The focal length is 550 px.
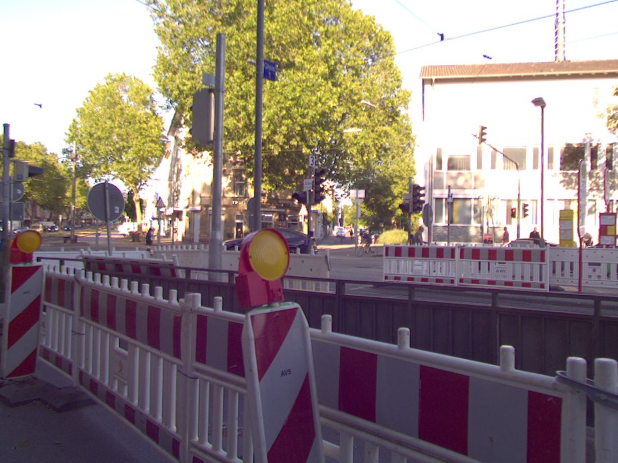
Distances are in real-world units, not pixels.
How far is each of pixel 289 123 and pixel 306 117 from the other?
1526mm

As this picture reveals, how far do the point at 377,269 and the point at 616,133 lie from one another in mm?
23706

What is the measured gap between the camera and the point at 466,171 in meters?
38.6

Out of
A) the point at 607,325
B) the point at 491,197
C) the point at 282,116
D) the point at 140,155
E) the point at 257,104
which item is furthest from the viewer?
the point at 140,155

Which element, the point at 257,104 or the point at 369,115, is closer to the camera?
the point at 257,104

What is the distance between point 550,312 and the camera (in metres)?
10.4

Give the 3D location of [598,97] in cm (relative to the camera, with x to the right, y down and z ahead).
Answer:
(1959, -879, 3675)

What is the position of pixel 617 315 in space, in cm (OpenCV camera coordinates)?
(567, 151, 1006)

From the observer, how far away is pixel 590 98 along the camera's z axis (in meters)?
36.9

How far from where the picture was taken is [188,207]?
56.5 m

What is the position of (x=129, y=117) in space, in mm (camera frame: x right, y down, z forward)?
(-18877, -11757, 58592)

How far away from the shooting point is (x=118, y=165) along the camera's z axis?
207ft

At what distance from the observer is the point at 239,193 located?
55273mm

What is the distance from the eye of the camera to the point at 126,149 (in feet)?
203

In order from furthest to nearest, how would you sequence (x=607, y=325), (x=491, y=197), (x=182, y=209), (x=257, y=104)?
(x=182, y=209) > (x=491, y=197) > (x=607, y=325) > (x=257, y=104)

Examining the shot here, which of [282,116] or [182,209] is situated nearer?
[282,116]

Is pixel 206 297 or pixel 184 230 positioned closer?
pixel 206 297

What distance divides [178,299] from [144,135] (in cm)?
5621

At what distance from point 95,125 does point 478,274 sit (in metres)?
56.6

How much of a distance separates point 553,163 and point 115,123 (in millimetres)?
44422

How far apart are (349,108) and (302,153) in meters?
6.57

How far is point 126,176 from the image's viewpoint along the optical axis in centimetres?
6332

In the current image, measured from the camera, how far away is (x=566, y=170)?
3977 cm
